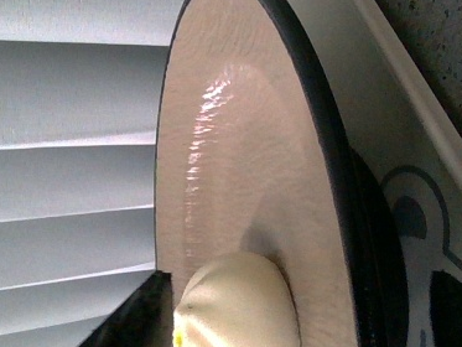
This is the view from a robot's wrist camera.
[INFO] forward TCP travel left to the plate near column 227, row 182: 13.0 cm
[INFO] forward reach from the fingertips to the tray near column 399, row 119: 5.5 cm
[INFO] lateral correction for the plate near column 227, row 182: left
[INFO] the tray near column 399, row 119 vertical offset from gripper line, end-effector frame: up 1.2 cm
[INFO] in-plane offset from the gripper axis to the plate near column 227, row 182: left 2.0 cm / down 5.4 cm
